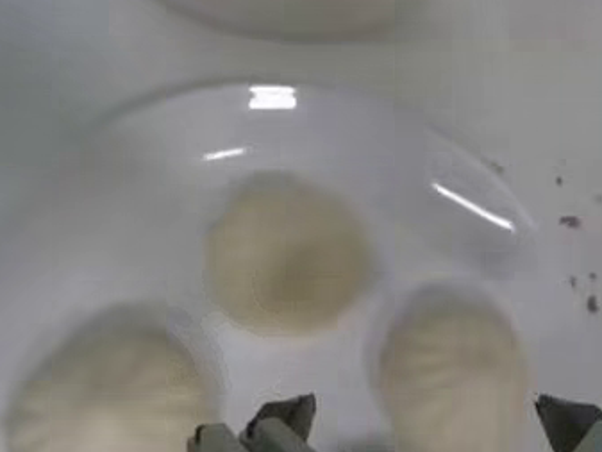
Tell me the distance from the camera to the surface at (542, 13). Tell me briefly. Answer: The depth is 42.4 cm.
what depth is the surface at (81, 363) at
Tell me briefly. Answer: I'd estimate 25.7 cm.
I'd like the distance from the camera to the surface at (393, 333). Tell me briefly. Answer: Estimated at 31.8 cm.
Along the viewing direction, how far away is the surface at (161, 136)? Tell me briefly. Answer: Roughly 31.9 cm from the viewpoint.
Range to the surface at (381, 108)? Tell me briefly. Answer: Estimated at 33.8 cm.
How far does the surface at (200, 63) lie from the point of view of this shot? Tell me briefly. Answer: Its depth is about 36.5 cm.
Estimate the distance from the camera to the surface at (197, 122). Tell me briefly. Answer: Depth: 32.5 cm.
